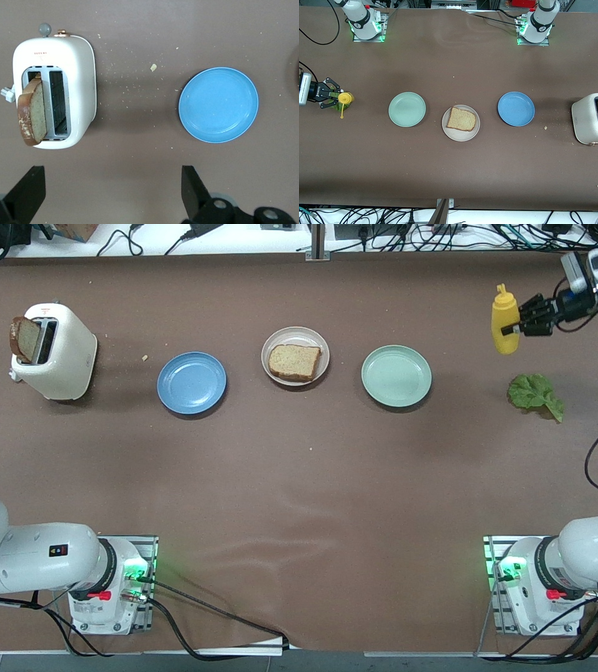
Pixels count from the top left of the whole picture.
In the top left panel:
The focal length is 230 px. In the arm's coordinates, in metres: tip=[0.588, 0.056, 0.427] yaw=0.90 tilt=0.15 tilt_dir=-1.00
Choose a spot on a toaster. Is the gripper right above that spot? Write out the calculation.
Toaster: pixel (55, 92)
Going straight down, the gripper lands at: (132, 69)
Gap right in the picture ≈ -0.156 m
Gap up in the picture ≈ -0.027 m
Picture right, in the arm's axes = (cos(yaw), sin(yaw)) = (cos(0.90), sin(0.90)) = (0.622, 0.783)
Picture up, in the arm's axes = (-sin(yaw), cos(yaw)) = (-0.783, 0.622)
Move = gap right × picture right + gap up × picture up = -0.156 × (0.622, 0.783) + (-0.027) × (-0.783, 0.622) = (-0.076, -0.139) m
Target = tip + move = (0.588, 0.056) + (-0.076, -0.139) = (0.512, -0.083) m
Length of the move = √((-0.076)² + (-0.139)²) = 0.158 m
Lined up (within 0.02 m)? 0.158 ≥ 0.02, so no
